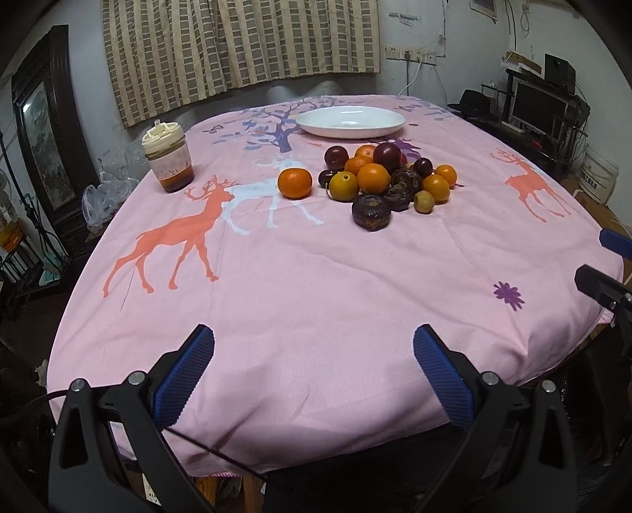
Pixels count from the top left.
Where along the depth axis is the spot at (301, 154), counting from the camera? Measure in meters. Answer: 0.418
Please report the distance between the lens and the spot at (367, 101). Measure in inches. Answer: 28.1
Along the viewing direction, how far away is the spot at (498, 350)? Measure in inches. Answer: 5.1
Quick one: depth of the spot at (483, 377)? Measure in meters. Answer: 0.061
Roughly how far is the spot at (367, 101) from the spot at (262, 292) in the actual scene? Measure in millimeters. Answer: 809
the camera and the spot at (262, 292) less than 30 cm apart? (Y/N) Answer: Y
